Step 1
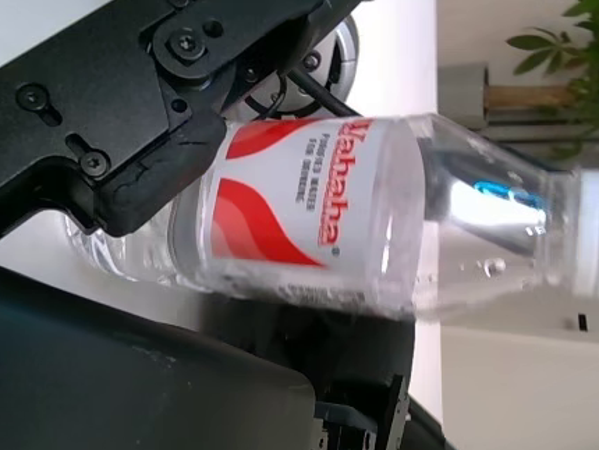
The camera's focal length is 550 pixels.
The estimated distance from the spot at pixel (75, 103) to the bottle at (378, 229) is 8 centimetres.
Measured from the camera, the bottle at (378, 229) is 13 centimetres away.
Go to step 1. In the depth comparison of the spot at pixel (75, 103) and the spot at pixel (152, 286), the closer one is the spot at pixel (75, 103).
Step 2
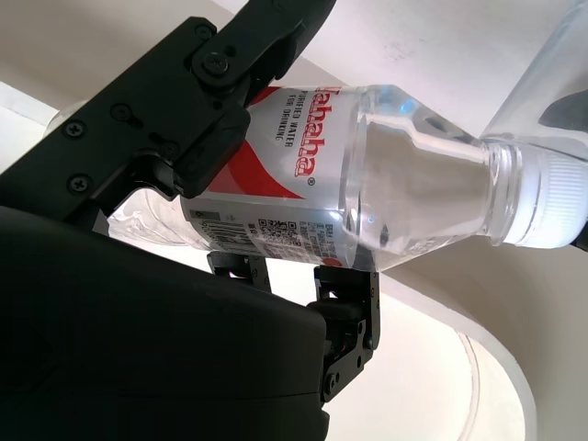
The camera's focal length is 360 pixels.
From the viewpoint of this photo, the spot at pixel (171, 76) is 8 centimetres away.
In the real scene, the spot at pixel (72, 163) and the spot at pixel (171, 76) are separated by 3 centimetres, point to point.
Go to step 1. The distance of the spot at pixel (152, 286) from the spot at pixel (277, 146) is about 10 centimetres.
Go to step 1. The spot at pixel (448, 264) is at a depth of 13 centimetres.
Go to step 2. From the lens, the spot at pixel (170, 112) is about 7 centimetres away.
